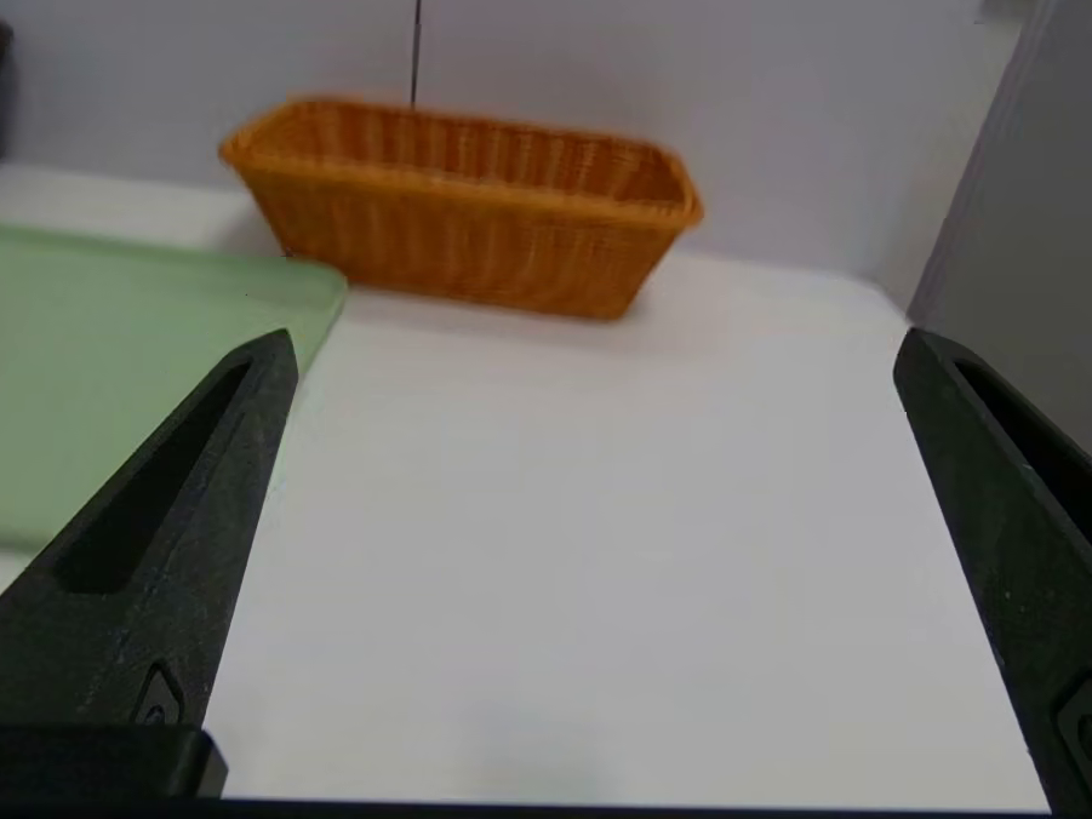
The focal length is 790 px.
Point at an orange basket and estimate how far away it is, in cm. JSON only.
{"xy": [467, 208], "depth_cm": 45.2}
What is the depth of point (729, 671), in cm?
27.1
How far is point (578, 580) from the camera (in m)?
0.301
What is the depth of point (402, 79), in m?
0.600
